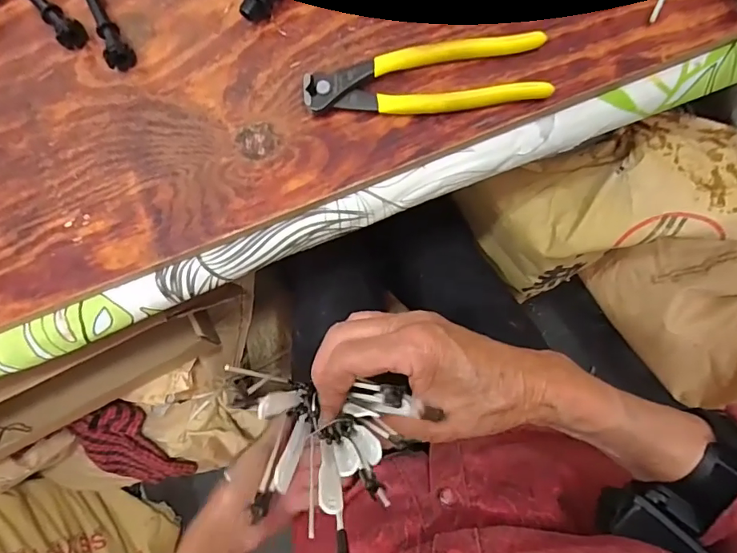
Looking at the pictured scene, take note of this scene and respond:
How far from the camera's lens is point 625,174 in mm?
459

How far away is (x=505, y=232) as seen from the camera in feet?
1.810

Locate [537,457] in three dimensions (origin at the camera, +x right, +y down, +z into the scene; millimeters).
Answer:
(138, 147, 394)

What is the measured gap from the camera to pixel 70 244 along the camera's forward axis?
35.4cm

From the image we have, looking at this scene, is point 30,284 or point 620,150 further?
point 620,150

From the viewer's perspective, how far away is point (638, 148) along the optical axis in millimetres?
455

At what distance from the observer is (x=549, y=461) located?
38.9cm

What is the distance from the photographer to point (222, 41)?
1.205ft

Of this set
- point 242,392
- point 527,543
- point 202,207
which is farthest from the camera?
point 242,392

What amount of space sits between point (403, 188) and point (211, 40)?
18.5 centimetres

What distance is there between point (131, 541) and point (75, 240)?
0.909 metres

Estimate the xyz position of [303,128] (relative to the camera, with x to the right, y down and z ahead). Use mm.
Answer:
(-47, -107, 349)

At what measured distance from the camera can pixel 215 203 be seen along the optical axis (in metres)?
0.348

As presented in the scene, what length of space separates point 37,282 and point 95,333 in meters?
0.055

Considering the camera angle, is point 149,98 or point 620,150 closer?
point 149,98

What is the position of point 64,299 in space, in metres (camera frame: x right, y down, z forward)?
(-0.223, 0.017, 0.355)

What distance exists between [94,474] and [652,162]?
1.127 meters

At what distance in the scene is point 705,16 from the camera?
334mm

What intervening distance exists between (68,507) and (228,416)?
456 mm

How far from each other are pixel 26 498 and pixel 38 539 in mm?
82

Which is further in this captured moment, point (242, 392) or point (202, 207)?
point (242, 392)

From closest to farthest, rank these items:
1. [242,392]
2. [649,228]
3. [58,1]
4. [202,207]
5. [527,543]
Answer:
1. [527,543]
2. [202,207]
3. [58,1]
4. [649,228]
5. [242,392]

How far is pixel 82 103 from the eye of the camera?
0.373 meters
